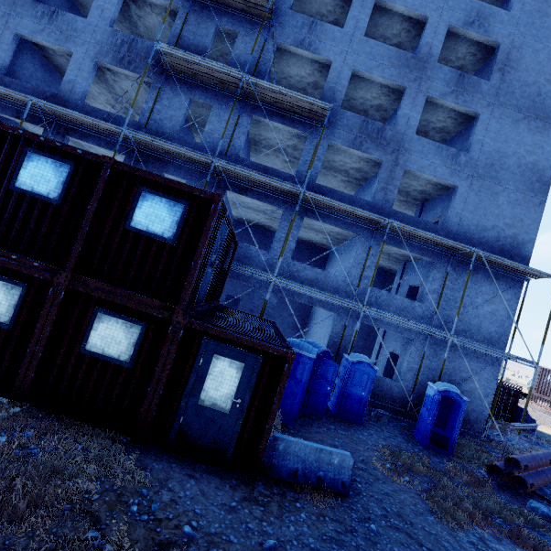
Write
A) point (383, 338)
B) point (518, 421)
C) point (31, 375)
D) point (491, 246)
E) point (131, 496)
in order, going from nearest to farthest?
1. point (131, 496)
2. point (31, 375)
3. point (491, 246)
4. point (383, 338)
5. point (518, 421)

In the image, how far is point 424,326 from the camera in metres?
12.7

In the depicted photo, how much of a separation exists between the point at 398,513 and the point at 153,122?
1703cm

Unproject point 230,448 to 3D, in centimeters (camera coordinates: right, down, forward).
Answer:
(-91, 345, 583)

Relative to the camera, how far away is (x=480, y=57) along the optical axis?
17030mm

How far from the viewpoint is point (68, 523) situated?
12.0 feet

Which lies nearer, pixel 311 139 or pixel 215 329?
pixel 215 329

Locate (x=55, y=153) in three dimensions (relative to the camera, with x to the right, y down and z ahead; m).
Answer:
(-4.55, -2.52, 5.95)

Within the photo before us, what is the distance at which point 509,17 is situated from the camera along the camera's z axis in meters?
15.6

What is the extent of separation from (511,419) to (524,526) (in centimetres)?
1795

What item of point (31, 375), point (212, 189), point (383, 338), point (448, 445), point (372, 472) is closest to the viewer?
point (31, 375)

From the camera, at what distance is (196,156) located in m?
12.4

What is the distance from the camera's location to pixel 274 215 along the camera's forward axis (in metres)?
17.7

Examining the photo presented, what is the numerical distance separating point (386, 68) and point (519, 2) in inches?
321

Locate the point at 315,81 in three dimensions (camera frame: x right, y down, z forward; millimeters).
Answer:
(2294, -11325, 17137)

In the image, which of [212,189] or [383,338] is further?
[383,338]

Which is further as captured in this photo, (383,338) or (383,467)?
(383,338)

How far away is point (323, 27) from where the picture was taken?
1491 cm

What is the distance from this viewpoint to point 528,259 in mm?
15019

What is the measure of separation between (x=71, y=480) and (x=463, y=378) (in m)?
16.0

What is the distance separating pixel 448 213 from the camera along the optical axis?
49.6ft

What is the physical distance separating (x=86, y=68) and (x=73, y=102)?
70.3 inches

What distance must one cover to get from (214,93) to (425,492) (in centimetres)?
1741
